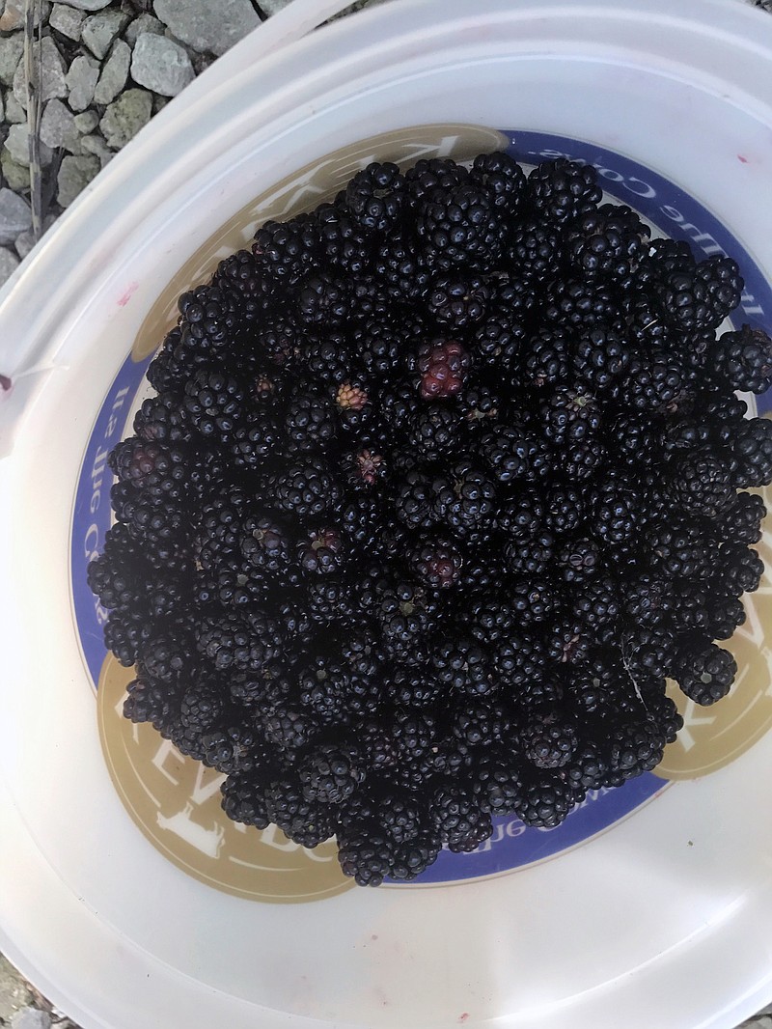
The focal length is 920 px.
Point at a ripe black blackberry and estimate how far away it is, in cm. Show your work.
Position in the image: (460, 229)
Edge pixels: (425, 197), (498, 261)
Size in pixels = √((498 − 425)² + (261 − 197)²) = 97 px
Actual size ≈ 2.3 cm
Distance from the camera = focal length × actual size / size in pixels = 920 × 2.3 / 97 = 21.8 cm
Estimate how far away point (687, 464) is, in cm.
23.1
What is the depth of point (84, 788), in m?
0.239
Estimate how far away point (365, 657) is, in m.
0.244
